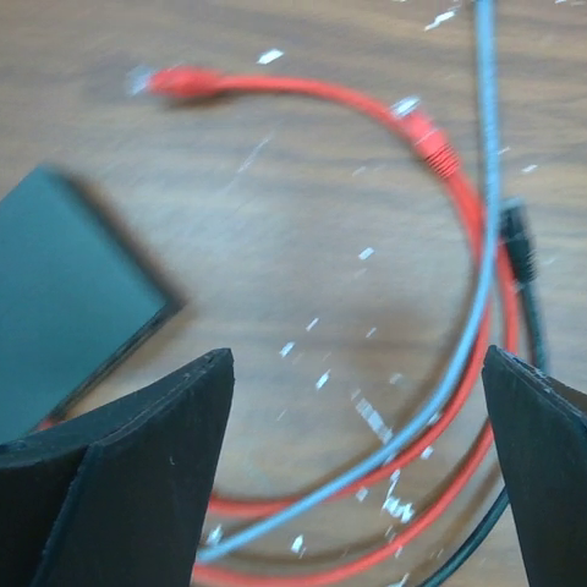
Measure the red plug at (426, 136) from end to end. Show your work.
Real size ~ 5.0 cm
Edge pixels: (402, 100), (452, 175)
Apparent size = sqrt((452 - 402)**2 + (175 - 100)**2) = 90 px
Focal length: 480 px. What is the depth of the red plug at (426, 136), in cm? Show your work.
Depth = focal length * real size / apparent size = 480 * 5.0 / 90 = 26.7 cm
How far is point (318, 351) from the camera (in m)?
0.26
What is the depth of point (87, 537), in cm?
6.7
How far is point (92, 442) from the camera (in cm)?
7.6
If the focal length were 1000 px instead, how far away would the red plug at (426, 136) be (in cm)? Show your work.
Depth = focal length * real size / apparent size = 1000 * 5.0 / 90 = 55.6 cm
